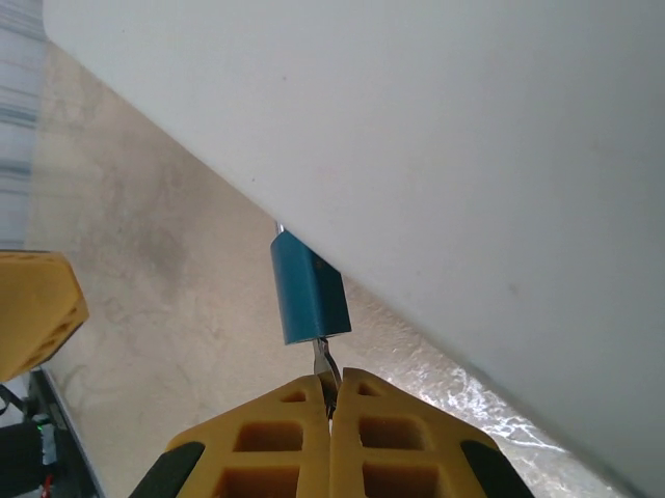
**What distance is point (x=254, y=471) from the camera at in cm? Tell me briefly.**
The camera sees point (x=254, y=471) at a depth of 6.0 centimeters.

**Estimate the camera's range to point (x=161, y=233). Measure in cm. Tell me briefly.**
The camera depth at point (x=161, y=233) is 26.2 centimeters.

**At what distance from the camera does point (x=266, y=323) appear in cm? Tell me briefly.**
Point (x=266, y=323) appears at a camera distance of 18.5 centimeters.

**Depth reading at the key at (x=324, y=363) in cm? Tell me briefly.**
The key at (x=324, y=363) sits 9.1 centimeters from the camera.

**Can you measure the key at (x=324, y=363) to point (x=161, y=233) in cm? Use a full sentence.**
Going straight from the key at (x=324, y=363) to point (x=161, y=233) covers 20.4 centimeters.

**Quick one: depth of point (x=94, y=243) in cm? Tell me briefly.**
The camera sees point (x=94, y=243) at a depth of 35.2 centimeters.

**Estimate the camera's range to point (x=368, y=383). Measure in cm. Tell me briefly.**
The camera depth at point (x=368, y=383) is 8.7 centimeters.

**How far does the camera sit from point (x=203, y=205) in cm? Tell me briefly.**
Point (x=203, y=205) appears at a camera distance of 22.7 centimeters.

